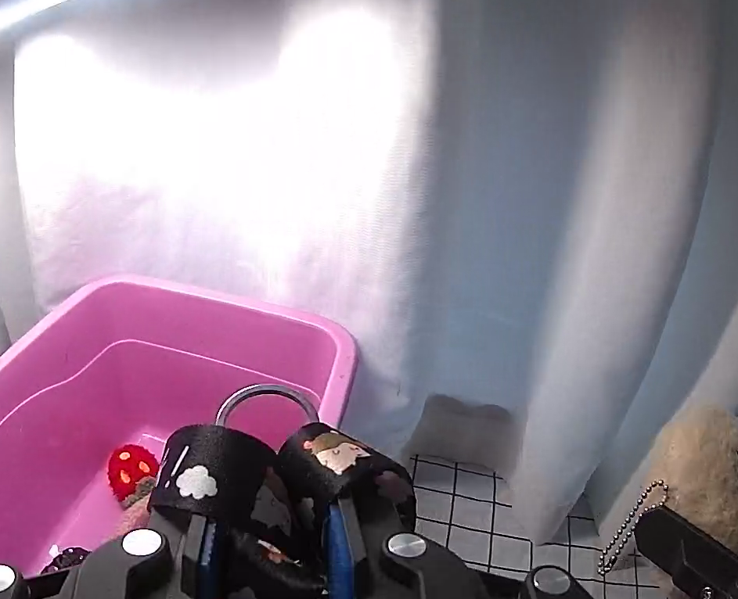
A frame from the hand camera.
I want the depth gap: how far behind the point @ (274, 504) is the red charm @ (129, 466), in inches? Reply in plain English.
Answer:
11.5 in, approximately.
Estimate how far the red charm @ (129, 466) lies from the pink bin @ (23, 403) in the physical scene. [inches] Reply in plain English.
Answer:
Best guess: 5.0 in.
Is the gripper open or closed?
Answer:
Closed on a black strap.
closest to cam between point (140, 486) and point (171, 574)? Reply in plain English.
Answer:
Closer: point (171, 574)
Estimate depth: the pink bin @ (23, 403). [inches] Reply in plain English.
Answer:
Roughly 11.6 in.
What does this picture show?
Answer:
A gripper holds a black printed strap with a metal ring near a pink tub containing a few small items, with pale curtains behind and a fluffy tan item with a ball chain on the right.
